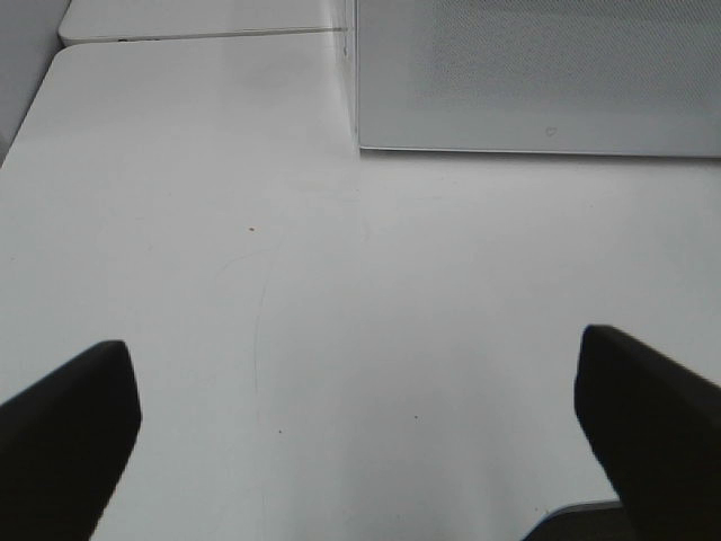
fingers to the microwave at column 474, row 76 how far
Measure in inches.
16.5 in
